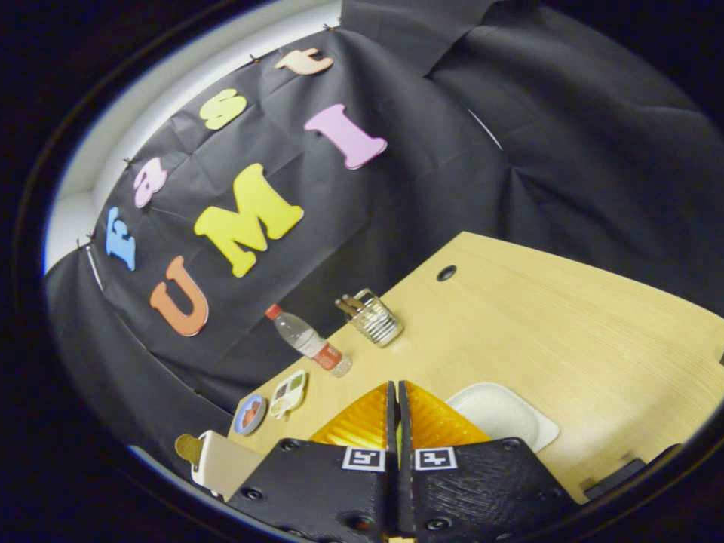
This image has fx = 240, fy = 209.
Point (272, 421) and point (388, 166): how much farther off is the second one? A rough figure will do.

roughly 25 cm

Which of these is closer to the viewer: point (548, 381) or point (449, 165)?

point (548, 381)

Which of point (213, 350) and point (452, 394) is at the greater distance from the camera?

point (213, 350)

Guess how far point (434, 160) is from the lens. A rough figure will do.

roughly 74 cm

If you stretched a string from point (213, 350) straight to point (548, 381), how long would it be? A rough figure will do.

roughly 109 cm

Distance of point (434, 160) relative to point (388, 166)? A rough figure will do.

roughly 16 cm

